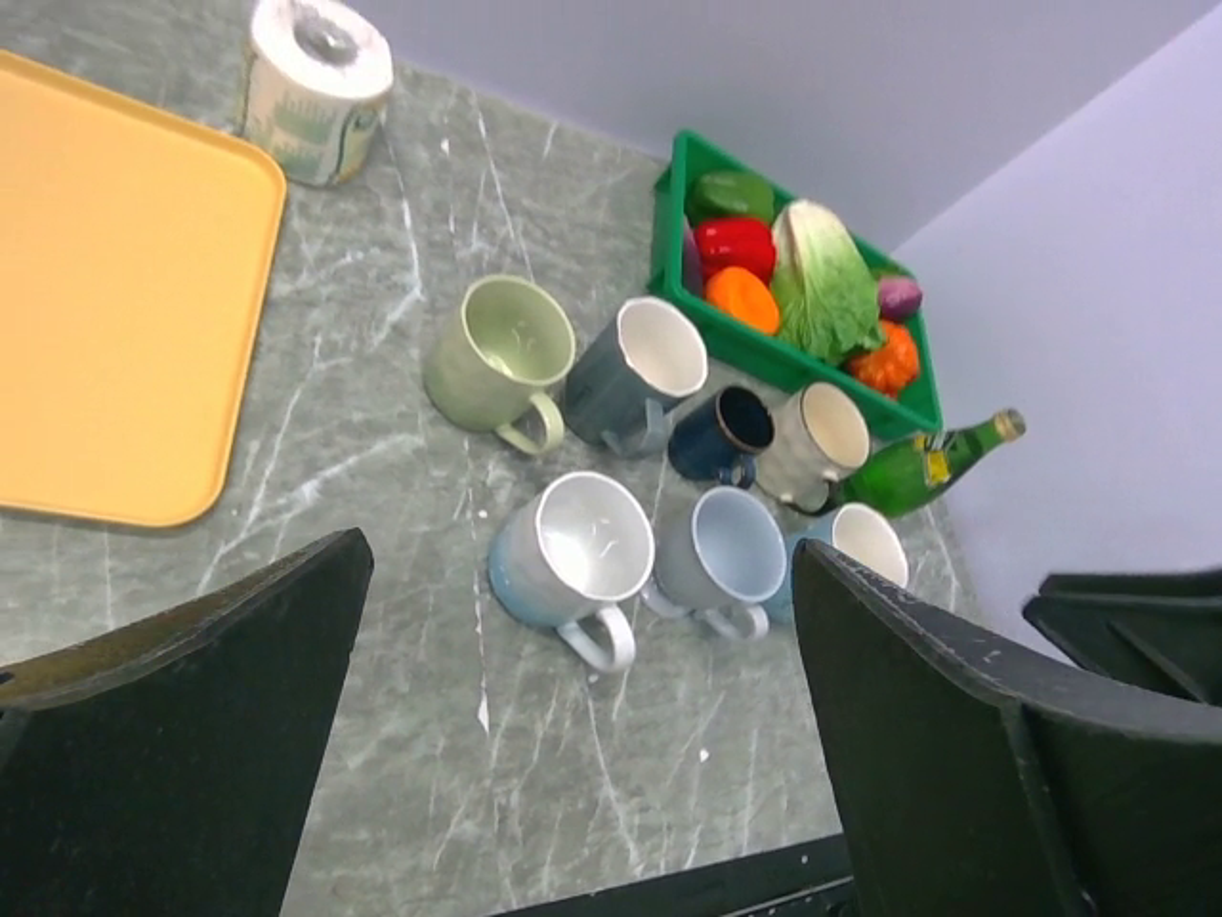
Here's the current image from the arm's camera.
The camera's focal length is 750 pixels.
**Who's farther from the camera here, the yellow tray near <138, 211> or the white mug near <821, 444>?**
The white mug is further away.

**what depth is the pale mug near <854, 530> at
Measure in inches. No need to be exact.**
About 24 inches from the camera.

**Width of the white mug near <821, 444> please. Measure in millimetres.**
113 millimetres, roughly.

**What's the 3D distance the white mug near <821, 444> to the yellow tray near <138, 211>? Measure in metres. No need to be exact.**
I'd say 0.55 metres.

